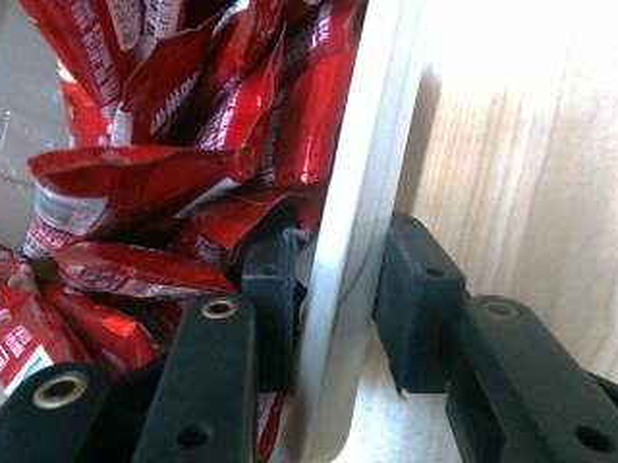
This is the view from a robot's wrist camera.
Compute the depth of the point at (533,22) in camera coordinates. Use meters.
about 0.12 meters

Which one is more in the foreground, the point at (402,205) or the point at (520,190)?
the point at (520,190)

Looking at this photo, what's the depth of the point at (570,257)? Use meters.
about 0.11 meters

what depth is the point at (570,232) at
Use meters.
about 0.11 meters

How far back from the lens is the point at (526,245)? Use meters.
about 0.12 meters

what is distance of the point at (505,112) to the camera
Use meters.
about 0.12 meters

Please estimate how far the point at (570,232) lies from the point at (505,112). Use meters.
about 0.04 meters

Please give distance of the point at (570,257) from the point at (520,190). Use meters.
about 0.02 meters

